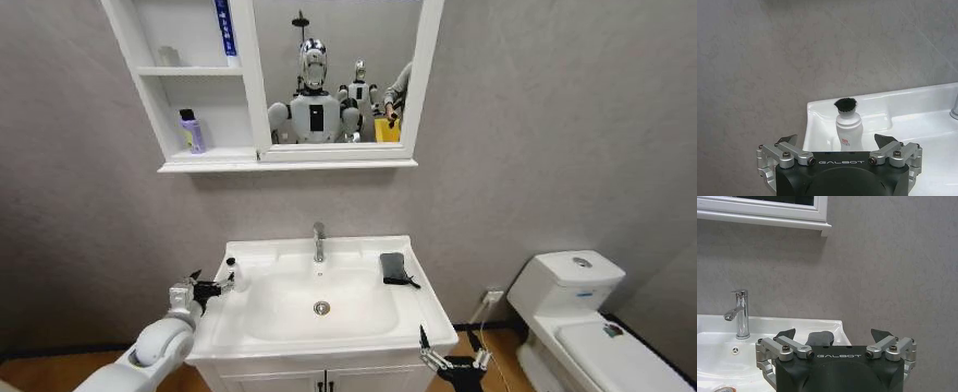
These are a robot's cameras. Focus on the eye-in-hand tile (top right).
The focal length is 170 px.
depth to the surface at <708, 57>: 41.8 cm
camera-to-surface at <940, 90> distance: 43.7 cm
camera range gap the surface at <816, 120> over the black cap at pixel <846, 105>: 18.3 cm
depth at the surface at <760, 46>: 40.7 cm
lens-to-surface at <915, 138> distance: 37.7 cm
